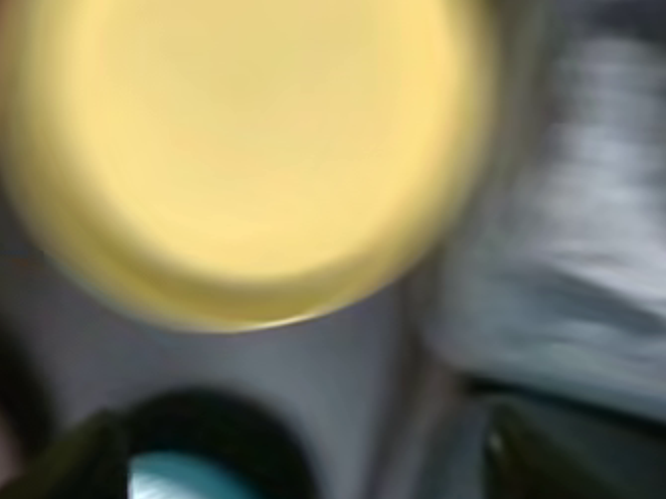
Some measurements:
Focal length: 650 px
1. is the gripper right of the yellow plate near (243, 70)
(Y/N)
Y
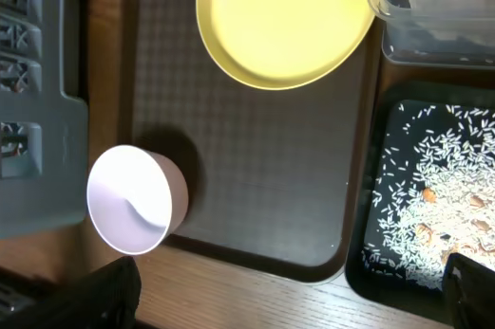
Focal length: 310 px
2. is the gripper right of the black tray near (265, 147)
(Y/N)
Y
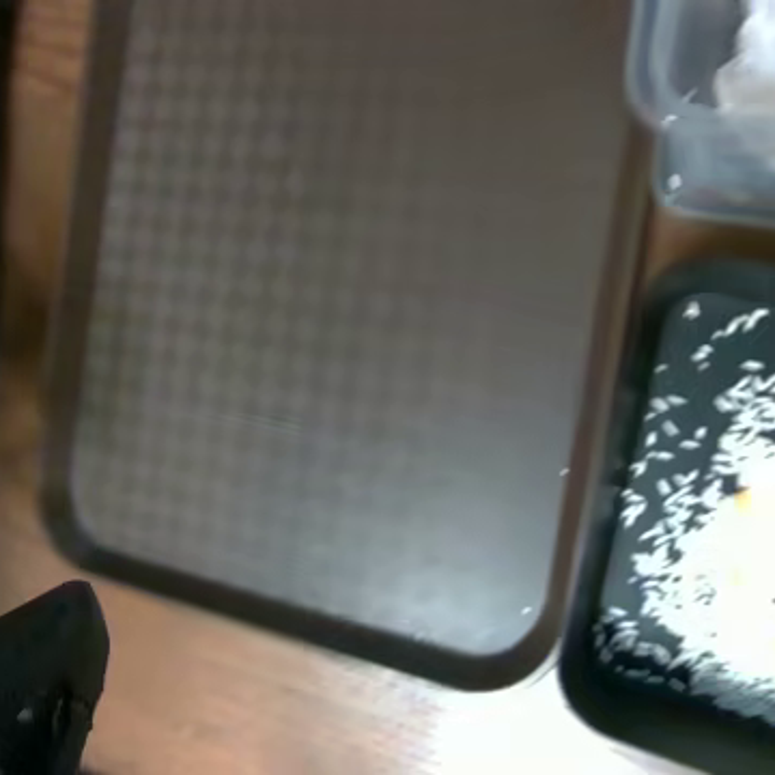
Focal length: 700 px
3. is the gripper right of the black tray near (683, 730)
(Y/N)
N
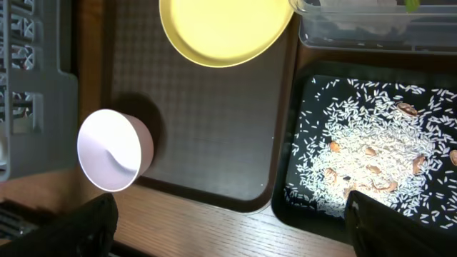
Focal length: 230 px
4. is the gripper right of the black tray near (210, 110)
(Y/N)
Y
